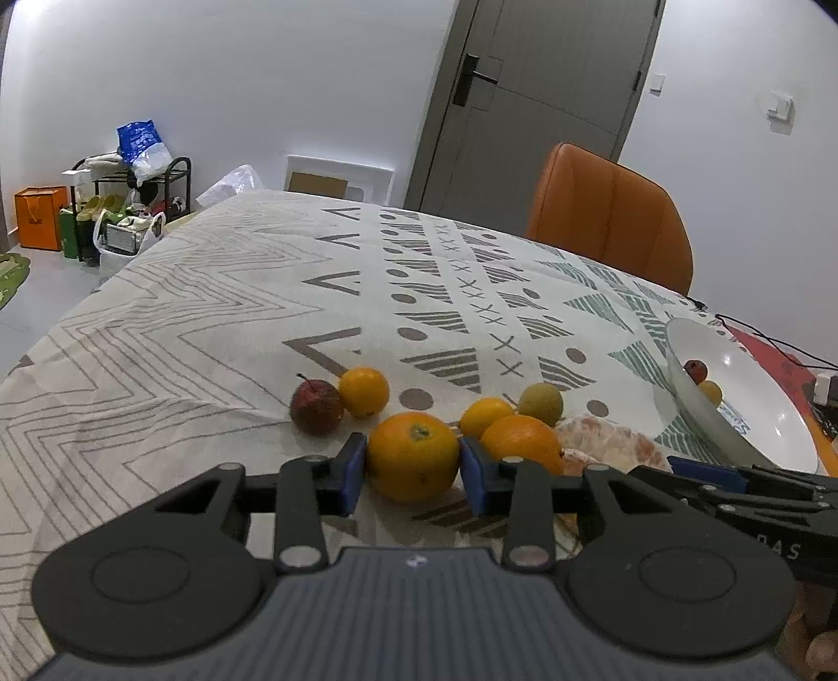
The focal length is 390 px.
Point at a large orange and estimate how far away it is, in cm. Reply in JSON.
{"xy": [414, 454], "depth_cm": 13.1}
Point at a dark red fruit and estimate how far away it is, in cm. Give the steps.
Position in the image: (316, 406)
Opposite edges: (309, 434), (324, 380)
Size in the image = sqrt((324 - 309)^2 + (434 - 380)^2) = 56 px
True size ≈ 2.5 cm
Distance from the camera = focal length * true size / size in the image = 390 * 2.5 / 56 = 17.4 cm
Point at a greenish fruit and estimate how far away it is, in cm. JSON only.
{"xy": [542, 404], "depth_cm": 20.0}
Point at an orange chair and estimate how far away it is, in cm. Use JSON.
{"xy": [613, 210], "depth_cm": 73.5}
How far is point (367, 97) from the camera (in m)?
1.320
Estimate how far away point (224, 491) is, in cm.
7.9
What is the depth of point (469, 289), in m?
0.322
